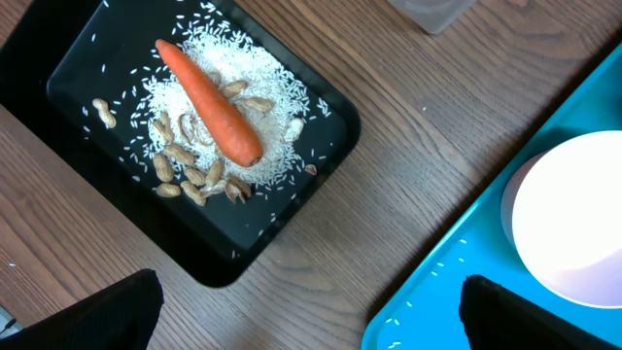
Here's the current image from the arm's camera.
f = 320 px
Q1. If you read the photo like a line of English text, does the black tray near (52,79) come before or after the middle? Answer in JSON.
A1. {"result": "before"}

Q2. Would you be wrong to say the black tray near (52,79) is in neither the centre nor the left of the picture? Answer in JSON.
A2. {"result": "yes"}

